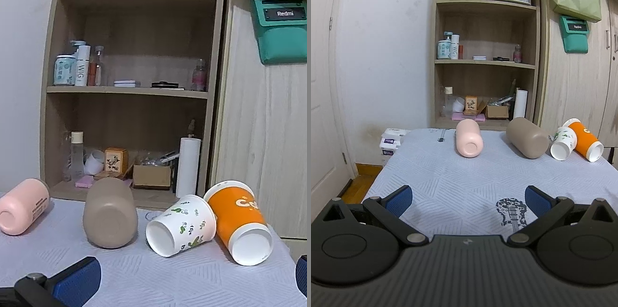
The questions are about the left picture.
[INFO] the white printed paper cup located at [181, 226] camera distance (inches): 15.5
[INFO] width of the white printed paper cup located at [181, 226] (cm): 6.2
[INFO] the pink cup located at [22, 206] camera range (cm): 38.4
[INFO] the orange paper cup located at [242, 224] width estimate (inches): 2.7
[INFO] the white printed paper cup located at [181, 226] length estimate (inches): 3.9
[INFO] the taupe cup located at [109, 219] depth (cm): 38.3
